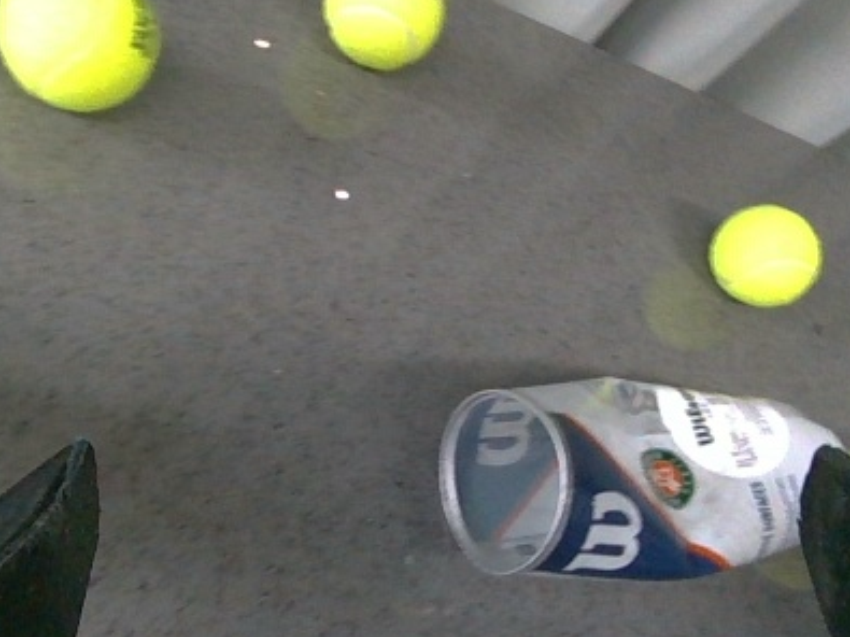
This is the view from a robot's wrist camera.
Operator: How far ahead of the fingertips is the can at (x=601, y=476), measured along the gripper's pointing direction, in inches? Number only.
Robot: 6.3
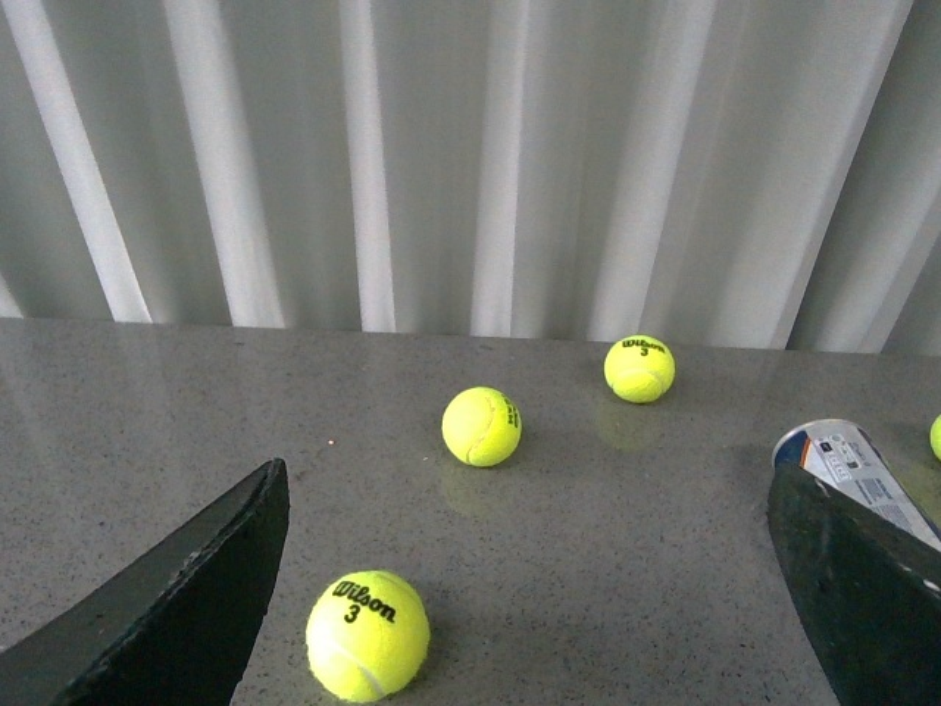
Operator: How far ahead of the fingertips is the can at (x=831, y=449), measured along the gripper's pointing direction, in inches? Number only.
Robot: 9.4
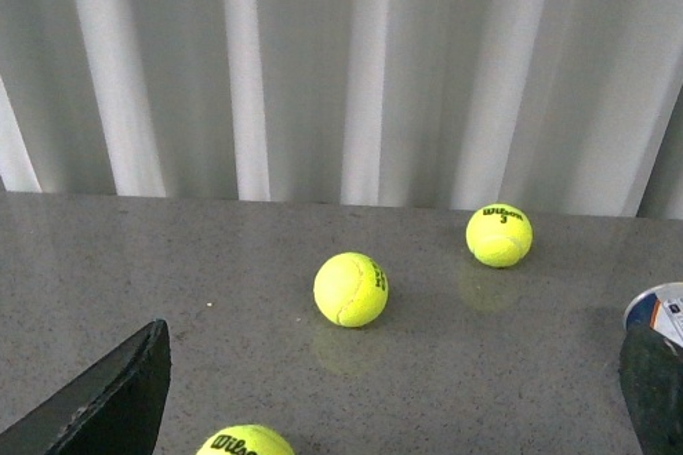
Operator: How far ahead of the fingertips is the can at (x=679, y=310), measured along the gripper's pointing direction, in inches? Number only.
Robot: 9.5
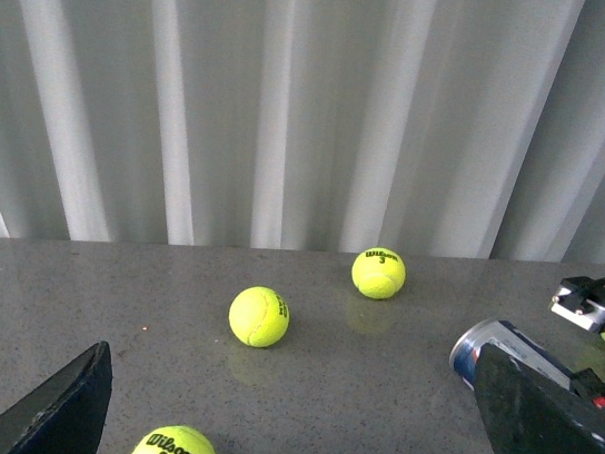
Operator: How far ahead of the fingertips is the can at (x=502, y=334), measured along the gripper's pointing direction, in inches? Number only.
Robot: 9.3
